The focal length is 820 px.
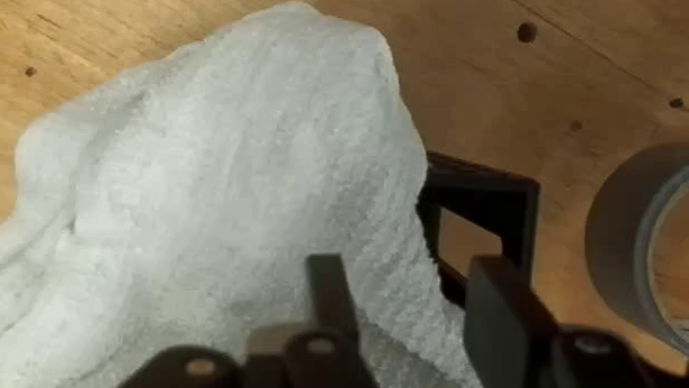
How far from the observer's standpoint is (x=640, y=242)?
353 mm

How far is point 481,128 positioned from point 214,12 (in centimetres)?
13.2

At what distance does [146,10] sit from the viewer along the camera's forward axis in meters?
0.36

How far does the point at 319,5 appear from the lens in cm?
36.8

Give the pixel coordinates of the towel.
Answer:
(224,179)

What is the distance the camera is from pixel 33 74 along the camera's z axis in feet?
1.17

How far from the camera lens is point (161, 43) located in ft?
1.19

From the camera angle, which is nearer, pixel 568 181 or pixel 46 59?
pixel 46 59

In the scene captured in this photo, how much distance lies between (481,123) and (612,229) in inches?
2.88

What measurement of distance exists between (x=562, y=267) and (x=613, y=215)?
0.122 ft

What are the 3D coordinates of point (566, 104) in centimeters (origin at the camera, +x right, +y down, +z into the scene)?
(10.1, -4.1, 38.9)

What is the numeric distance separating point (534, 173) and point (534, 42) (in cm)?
6.0

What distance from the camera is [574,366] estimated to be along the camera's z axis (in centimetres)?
11.9

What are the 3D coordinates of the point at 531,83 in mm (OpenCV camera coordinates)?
(84, -50, 385)

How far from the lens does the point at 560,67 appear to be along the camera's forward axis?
386 mm

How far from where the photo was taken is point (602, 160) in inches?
15.55
